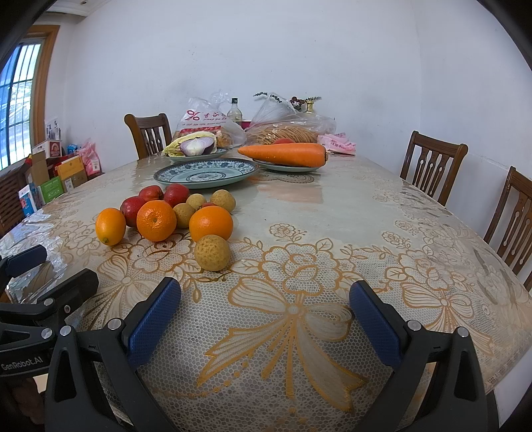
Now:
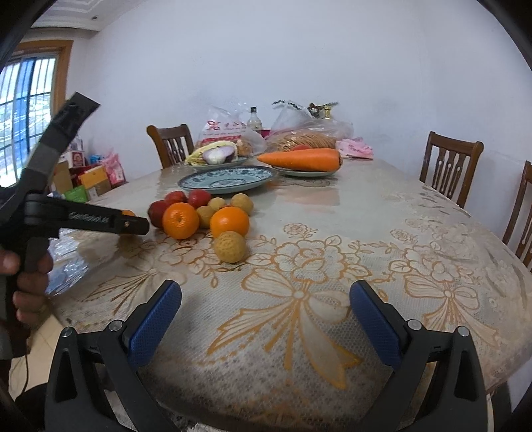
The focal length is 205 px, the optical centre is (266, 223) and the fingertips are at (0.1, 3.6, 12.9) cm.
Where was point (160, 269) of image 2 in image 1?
[135, 278]
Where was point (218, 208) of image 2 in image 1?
[198, 206]
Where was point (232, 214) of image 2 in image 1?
[214, 215]
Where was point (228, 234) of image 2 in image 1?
[211, 238]
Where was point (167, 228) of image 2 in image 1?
[141, 228]
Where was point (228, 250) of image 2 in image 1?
[211, 257]
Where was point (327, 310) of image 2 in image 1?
[325, 327]
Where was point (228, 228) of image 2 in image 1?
[210, 231]
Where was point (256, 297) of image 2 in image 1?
[246, 313]
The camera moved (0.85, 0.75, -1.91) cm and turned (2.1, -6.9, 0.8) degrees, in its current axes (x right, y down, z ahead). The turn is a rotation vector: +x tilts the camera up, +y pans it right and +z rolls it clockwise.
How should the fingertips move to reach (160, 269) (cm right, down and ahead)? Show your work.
In image 1: (135, 278)
Lens distortion: too large to triangulate
Depth by eye ≈ 14.8 cm
Right of the camera ≈ -8.7 cm
Down from the camera ≈ 3.8 cm
Offset = (right, down, depth) - fingertips = (-8.7, 3.8, 14.8) - (0.1, 3.6, 12.9) = (-8.8, 0.2, 1.9) cm
Between the fingers? no
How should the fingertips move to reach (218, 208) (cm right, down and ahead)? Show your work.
In image 1: (198, 206)
Lens distortion: small
Corrected for the turn = (198, 206) rotated by (-2.1, 6.9, -0.8) degrees = (224, 215)
Shift in y = 215 - 208 = 7 px, too small to triangulate
Depth by eye ≈ 22.0 cm
Right of the camera = (x - centre x) * depth / focal length = (218 - 266) * 22.0 / 205 = -5.2 cm
Down from the camera = (y - centre y) * depth / focal length = (208 - 223) * 22.0 / 205 = -1.6 cm
Offset = (right, down, depth) - fingertips = (-5.2, -1.6, 22.0) - (0.1, 3.6, 12.9) = (-5.3, -5.2, 9.1) cm
Between the fingers? no
